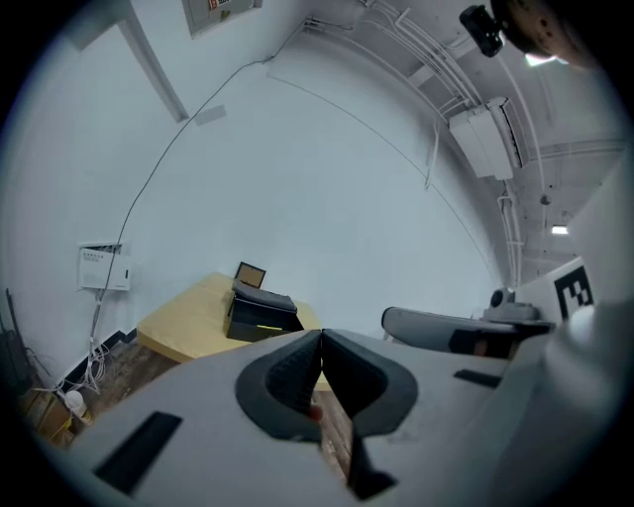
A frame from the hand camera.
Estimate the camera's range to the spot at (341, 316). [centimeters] approximately 99.8 cm
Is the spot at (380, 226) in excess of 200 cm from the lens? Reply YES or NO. NO
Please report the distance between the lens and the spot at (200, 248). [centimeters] approximately 69.3 cm
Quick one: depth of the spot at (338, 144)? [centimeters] approximately 87.9 cm
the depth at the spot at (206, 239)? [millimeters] approximately 701 mm
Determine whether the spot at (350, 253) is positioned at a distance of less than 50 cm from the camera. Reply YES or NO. NO
